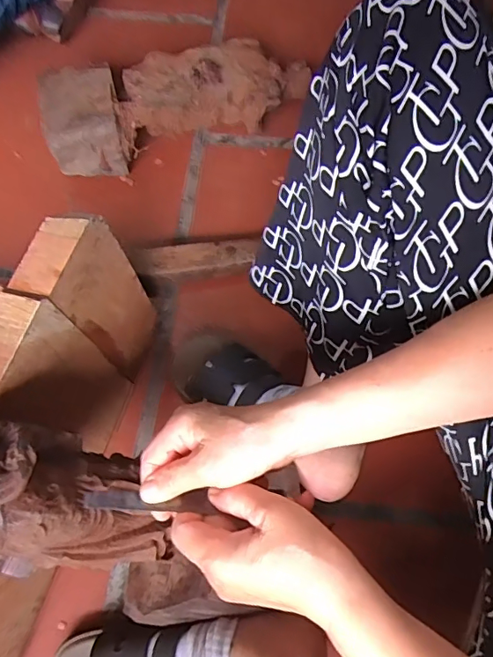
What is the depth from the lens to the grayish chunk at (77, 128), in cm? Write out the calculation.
Edge pixels: (83, 67), (83, 176)
Actual size across the line of sight ≈ 15.2 cm
Size in the image = 176 - 67 = 109 px
Focal length ≈ 490 px
Depth = focal length · actual size / size in the image = 490 · 15.2 / 109 = 68.3 cm
